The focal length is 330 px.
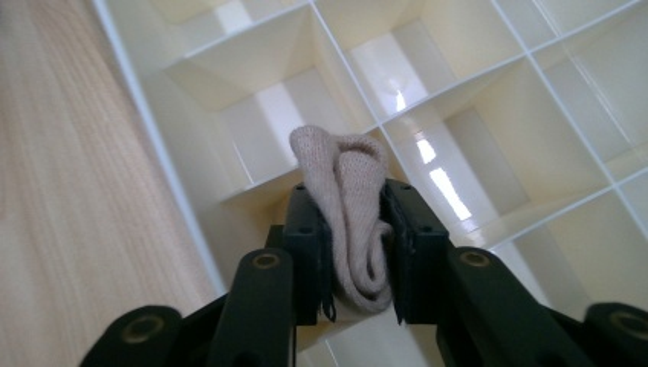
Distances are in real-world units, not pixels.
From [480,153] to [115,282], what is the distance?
0.193 meters

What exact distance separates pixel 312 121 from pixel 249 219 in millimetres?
60

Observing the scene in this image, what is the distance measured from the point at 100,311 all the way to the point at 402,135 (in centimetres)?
16.8

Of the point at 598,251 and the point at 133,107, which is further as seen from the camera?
the point at 133,107

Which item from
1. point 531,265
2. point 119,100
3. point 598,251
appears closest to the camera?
point 598,251

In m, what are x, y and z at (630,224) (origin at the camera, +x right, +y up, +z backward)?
(0.108, -0.014, -0.115)

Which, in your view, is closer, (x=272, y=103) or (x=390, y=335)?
(x=390, y=335)

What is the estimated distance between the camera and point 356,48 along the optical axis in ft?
0.586

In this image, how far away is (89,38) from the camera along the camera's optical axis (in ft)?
0.608

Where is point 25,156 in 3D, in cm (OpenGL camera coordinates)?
(-15.7, 1.5, -17.4)

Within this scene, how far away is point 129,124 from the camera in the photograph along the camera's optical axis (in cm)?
17.6

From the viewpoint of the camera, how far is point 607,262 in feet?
0.437

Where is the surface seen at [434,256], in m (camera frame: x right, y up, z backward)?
(0.025, -0.016, -0.074)

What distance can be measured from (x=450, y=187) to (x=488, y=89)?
49 mm

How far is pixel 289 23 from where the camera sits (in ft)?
0.445

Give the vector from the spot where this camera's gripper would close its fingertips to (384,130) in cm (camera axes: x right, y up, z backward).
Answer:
(1.3, 2.8, -0.8)

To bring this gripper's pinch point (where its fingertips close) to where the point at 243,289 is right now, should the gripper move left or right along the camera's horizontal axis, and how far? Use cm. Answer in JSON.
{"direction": "left", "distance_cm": 2.4}

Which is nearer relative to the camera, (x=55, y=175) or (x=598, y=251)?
(x=598, y=251)

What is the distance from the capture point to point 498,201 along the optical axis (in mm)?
163

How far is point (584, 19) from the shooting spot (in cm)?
16.2

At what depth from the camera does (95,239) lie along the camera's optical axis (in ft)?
0.543

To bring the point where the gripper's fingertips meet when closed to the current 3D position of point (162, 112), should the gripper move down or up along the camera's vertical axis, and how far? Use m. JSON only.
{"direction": "up", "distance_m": 0.031}

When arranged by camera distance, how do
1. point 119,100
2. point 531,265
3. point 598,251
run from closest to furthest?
point 598,251 < point 531,265 < point 119,100

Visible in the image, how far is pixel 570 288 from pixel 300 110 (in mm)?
157

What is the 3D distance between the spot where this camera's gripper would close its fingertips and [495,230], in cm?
7.0

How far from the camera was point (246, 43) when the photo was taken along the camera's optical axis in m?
0.135

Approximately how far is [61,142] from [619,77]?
28.3 cm
